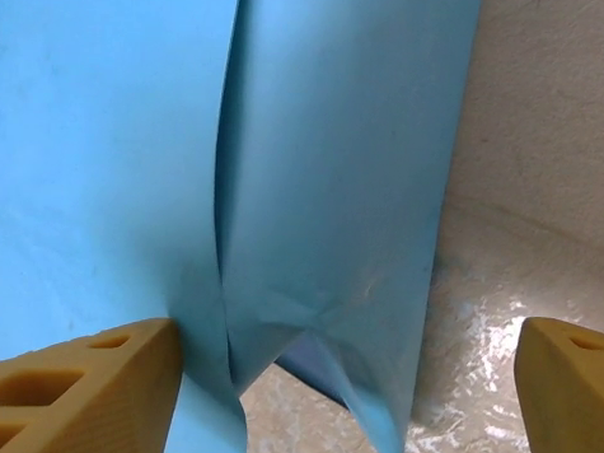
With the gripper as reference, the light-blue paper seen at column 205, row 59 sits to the left.
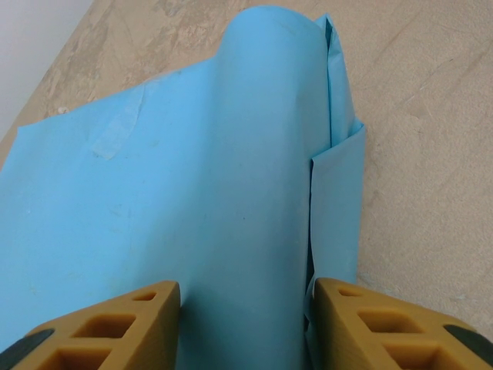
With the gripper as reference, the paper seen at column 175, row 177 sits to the left.
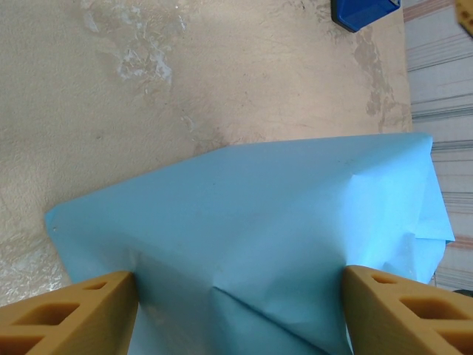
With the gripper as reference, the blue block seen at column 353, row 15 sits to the right.
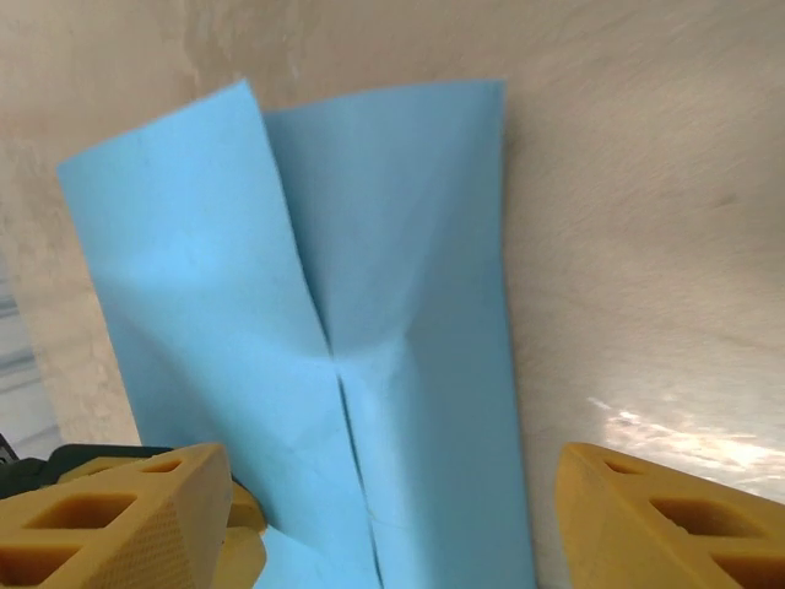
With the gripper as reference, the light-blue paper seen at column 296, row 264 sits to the left.
